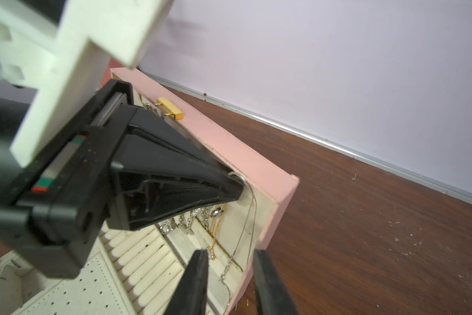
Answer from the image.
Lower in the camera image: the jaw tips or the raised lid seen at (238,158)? the jaw tips
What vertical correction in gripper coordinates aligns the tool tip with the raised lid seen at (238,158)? up 0.9in
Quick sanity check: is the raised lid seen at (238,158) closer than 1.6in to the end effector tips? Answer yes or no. no
